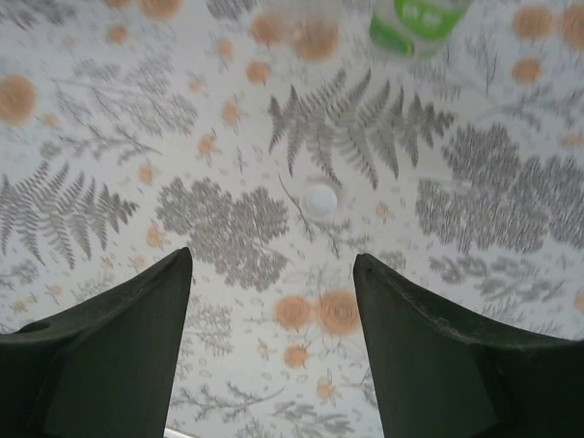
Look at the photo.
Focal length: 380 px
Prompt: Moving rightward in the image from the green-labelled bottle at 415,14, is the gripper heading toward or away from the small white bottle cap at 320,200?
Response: away from

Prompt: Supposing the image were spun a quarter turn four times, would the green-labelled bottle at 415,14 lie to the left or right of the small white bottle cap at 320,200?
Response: right

